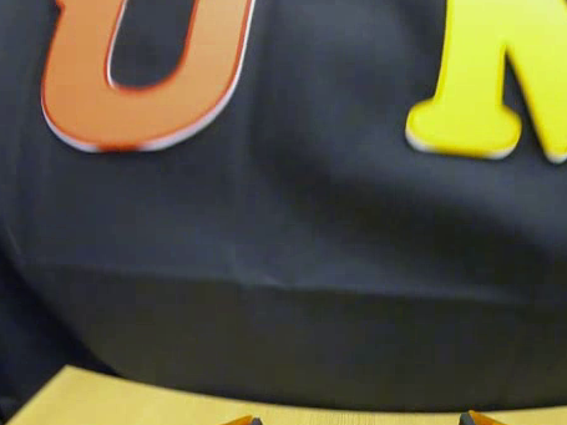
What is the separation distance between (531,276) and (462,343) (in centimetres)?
10.9

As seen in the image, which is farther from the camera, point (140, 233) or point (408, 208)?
point (140, 233)

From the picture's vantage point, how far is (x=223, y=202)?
1.255 feet

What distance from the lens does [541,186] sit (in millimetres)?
319

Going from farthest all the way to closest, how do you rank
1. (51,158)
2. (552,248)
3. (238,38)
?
(51,158)
(238,38)
(552,248)

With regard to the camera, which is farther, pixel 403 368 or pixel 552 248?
pixel 403 368

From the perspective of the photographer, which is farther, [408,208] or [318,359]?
[318,359]

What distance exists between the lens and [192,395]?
0.44 m

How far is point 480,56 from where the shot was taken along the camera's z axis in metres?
0.32

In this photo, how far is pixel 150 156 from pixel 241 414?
335 millimetres

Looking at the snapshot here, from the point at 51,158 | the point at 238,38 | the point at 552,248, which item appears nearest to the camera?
the point at 552,248

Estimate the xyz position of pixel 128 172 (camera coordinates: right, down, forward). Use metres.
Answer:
(-0.163, -0.050, 0.395)

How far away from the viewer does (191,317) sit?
0.41 metres

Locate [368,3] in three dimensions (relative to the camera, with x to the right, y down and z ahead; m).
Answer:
(0.068, -0.237, 0.338)

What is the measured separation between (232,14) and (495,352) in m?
0.49

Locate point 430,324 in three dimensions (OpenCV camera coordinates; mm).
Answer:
(145, 127, 364)

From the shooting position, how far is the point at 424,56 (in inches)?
13.08

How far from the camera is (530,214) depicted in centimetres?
32.4

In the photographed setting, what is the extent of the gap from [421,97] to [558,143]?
14.3cm

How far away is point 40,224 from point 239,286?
268mm

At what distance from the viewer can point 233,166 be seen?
37.8cm

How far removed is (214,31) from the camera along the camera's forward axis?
36.8 cm

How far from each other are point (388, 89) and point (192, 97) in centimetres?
18.8
